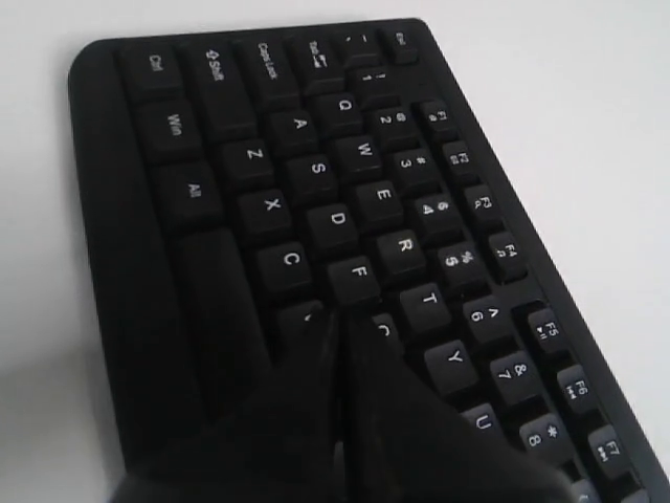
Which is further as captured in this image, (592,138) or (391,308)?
(592,138)

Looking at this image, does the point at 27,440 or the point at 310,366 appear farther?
the point at 27,440

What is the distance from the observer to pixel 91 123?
0.163m

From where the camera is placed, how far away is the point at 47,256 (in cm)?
15.3

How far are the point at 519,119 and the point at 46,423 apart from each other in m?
0.218

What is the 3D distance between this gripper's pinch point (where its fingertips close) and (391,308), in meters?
0.042

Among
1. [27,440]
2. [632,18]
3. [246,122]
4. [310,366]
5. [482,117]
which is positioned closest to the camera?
[310,366]

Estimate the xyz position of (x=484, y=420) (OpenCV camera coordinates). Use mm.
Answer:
(43, 54, 148)

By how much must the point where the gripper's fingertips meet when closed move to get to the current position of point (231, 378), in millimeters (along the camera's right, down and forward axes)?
(-28, 5, 16)

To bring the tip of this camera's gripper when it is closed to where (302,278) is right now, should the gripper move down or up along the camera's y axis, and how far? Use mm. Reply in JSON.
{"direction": "up", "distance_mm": 20}

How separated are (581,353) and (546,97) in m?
0.136

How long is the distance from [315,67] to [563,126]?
13.1cm

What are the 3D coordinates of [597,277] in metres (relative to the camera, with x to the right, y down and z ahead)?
(0.109, 0.019, 0.215)

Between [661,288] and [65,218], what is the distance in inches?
9.18

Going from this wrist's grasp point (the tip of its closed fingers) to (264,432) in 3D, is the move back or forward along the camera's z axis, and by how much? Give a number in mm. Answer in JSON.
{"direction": "back", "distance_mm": 54}

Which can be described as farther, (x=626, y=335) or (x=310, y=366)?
(x=626, y=335)

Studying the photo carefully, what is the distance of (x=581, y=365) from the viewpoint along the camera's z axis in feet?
0.550

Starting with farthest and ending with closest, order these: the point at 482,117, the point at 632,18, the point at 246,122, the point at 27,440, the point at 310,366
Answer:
the point at 632,18
the point at 482,117
the point at 246,122
the point at 27,440
the point at 310,366

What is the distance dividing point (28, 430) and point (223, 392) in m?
0.051

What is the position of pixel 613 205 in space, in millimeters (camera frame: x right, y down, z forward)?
(127, -11, 236)

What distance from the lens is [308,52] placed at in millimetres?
191

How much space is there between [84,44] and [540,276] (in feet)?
0.593

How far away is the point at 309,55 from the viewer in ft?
0.625

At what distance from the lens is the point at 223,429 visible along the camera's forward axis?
0.067 meters

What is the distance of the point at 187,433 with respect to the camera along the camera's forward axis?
0.430 ft

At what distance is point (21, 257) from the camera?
15.1cm

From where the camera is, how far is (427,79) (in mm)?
206
